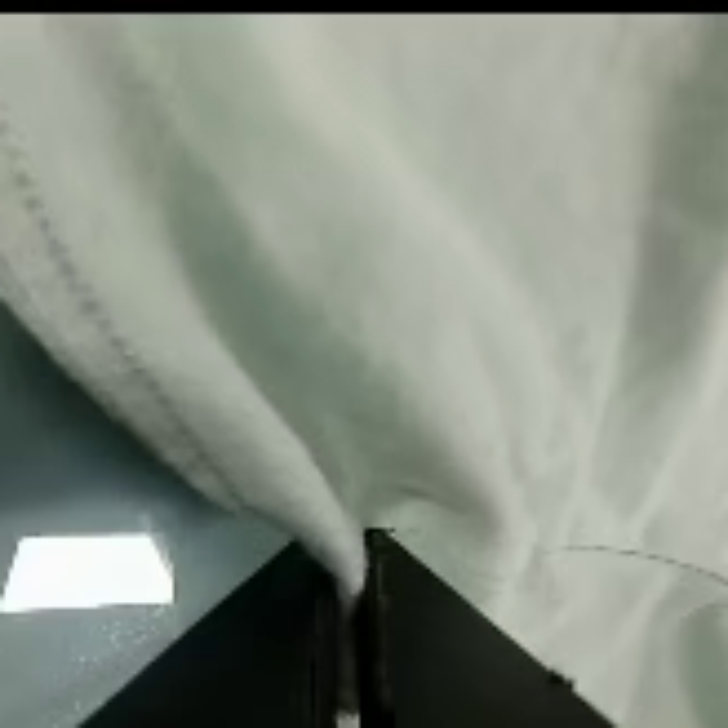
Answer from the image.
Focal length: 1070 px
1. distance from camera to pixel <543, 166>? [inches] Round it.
roughly 7 in
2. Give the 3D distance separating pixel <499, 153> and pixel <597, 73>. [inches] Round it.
roughly 1 in
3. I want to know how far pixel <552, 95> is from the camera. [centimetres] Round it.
roughly 18 cm
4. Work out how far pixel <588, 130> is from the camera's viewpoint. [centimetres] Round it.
roughly 19 cm
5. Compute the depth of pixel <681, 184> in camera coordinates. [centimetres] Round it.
roughly 20 cm
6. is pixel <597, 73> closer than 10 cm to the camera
nope
